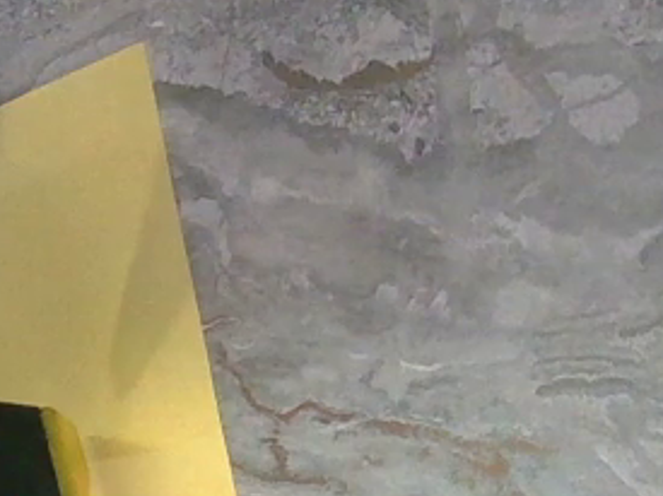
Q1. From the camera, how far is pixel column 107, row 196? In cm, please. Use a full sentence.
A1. Measured from the camera, pixel column 107, row 196 is 23.7 centimeters away.

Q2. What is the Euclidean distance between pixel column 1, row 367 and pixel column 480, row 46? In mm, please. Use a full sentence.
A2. The distance from pixel column 1, row 367 to pixel column 480, row 46 is 166 millimeters.

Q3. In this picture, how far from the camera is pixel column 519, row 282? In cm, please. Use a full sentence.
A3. Relative to the camera, pixel column 519, row 282 sits at a depth of 18.3 centimeters.

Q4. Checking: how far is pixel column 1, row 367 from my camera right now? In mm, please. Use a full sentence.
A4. In this image, the depth of pixel column 1, row 367 is roughly 266 millimeters.

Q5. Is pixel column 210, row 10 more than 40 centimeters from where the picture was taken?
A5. no

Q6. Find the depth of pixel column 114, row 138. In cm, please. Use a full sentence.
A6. From the lens, pixel column 114, row 138 is about 23.4 centimeters away.

